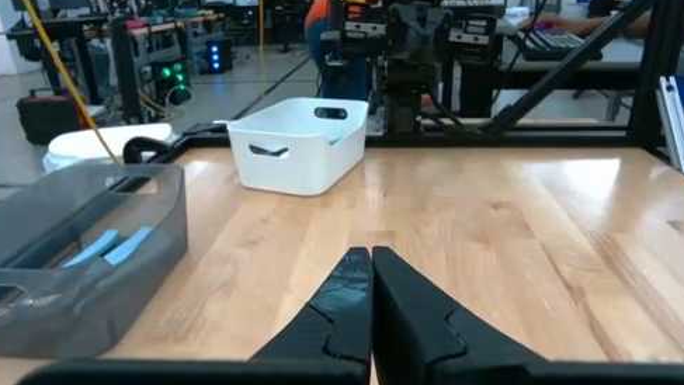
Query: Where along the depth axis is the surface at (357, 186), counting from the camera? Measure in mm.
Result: 598 millimetres
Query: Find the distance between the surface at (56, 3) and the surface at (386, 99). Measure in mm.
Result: 3710 millimetres
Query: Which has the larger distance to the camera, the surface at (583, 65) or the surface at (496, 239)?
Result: The surface at (583, 65)
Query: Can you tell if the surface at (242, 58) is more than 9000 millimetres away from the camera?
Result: No
